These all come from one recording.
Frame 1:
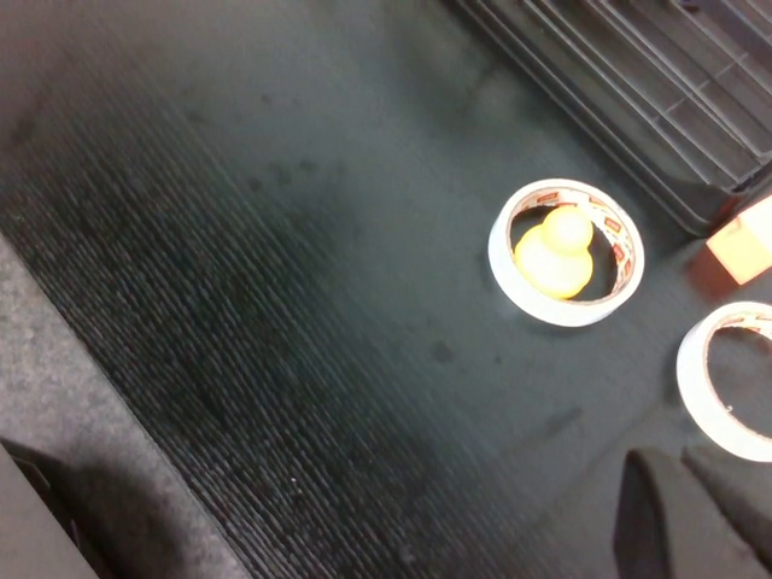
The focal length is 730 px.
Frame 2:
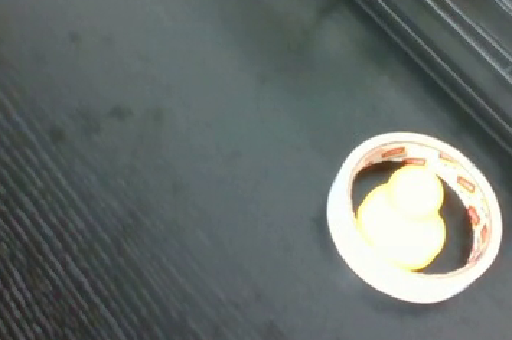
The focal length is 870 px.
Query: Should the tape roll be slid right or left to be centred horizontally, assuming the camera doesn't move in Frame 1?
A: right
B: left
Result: B
